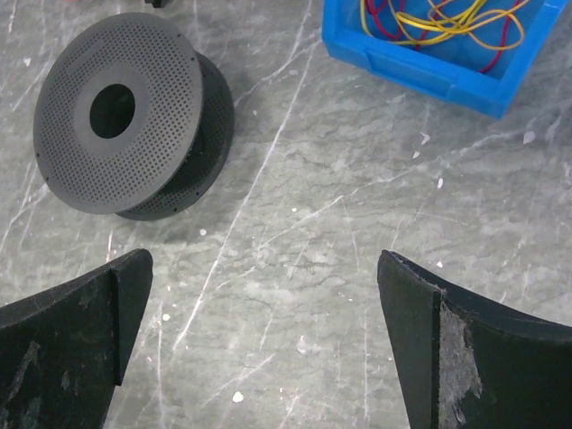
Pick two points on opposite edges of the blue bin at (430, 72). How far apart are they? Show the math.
Actual size: about 15.4 cm
Edges: (334, 56), (535, 56)
Size in pixels = 535 - 334 = 201 px
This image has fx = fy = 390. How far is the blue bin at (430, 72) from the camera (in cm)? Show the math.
Depth = focal length * actual size / size in pixels = 390 * 15.4 / 201 = 29.9 cm
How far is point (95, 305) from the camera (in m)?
0.103
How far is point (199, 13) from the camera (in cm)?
43.3
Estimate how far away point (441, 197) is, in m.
0.325
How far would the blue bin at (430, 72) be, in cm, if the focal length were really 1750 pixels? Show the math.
Depth = focal length * actual size / size in pixels = 1750 * 15.4 / 201 = 134.1 cm
